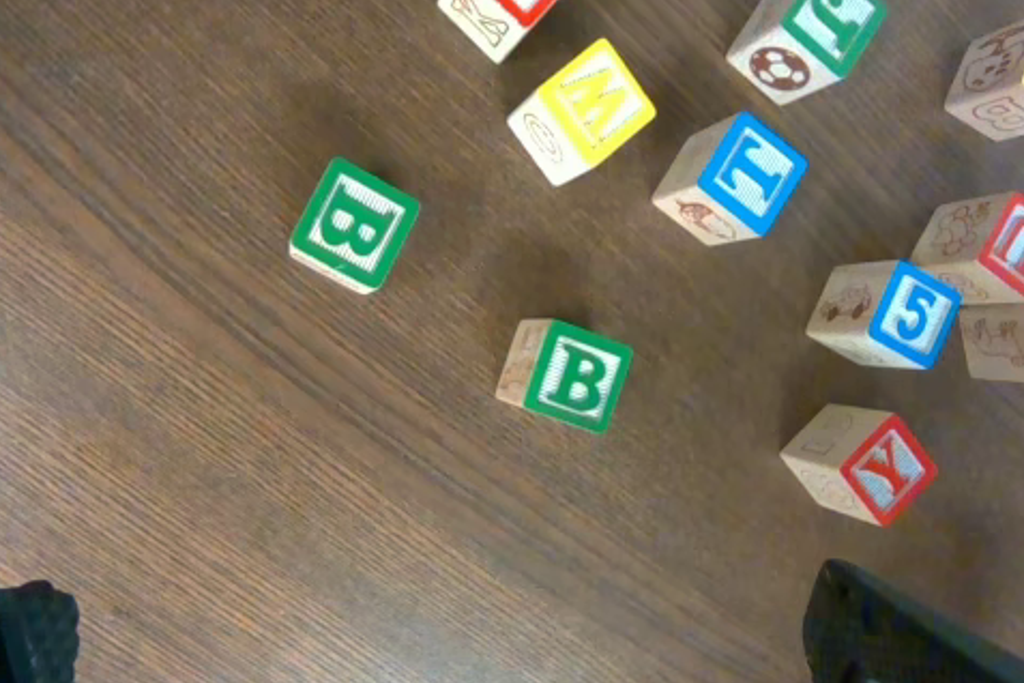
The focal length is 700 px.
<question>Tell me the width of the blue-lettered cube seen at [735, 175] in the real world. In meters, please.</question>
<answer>Approximately 0.04 m</answer>
